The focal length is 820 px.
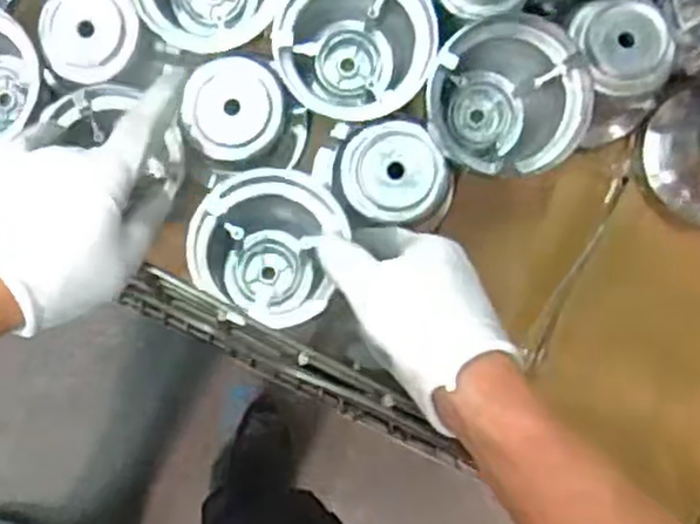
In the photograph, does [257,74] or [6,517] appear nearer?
[257,74]

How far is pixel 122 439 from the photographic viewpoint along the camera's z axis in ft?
4.069

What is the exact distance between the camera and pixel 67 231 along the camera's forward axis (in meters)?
0.364

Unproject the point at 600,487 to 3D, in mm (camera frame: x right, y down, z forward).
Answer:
(104, 96, 368)

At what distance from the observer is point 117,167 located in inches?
15.16

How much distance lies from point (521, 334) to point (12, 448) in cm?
91.5

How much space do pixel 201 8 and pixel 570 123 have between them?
0.246 metres

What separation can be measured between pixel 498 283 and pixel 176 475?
32.95 inches

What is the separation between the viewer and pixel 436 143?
500 mm

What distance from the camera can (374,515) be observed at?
1256mm

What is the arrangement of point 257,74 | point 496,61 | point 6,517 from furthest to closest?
point 6,517 > point 496,61 > point 257,74

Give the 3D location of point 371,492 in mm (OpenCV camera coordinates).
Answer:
(28, 352, 1258)

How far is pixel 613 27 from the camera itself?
1.675ft

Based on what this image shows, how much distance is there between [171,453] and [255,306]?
78.9 cm

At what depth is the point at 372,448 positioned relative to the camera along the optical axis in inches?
49.74

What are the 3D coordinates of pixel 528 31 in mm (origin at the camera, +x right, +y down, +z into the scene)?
(101, -134, 504)

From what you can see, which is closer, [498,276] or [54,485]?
[498,276]

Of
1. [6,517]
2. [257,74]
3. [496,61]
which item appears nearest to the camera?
[257,74]

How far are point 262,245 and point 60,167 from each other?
0.616 ft

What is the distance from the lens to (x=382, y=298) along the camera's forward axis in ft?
1.399

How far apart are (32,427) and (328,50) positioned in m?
0.896

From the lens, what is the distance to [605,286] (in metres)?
0.589

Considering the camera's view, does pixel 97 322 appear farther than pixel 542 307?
Yes
